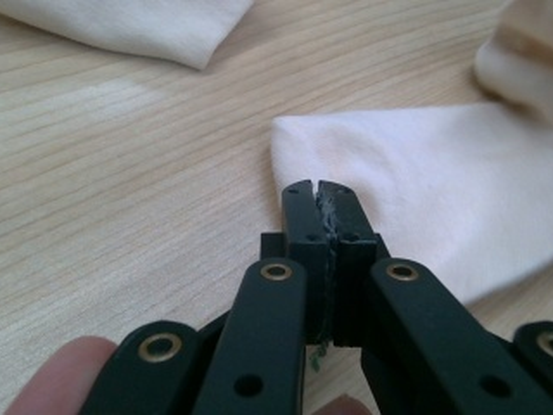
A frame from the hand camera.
**Question:** How far from the camera would you say the point at <11, 348> is? A rough figure will do. Tell me briefly.
**Answer:** 9 centimeters, roughly.

**Question:** How far from the camera would you say the point at <292, 80> is? A rough figure will do. Tell me briefly.
**Answer:** 15 centimeters, roughly.

**Question:** How far from the camera would you say the point at <92, 99> is? A rough figure will do. Tell me briefly.
**Answer:** 13 centimeters, roughly.

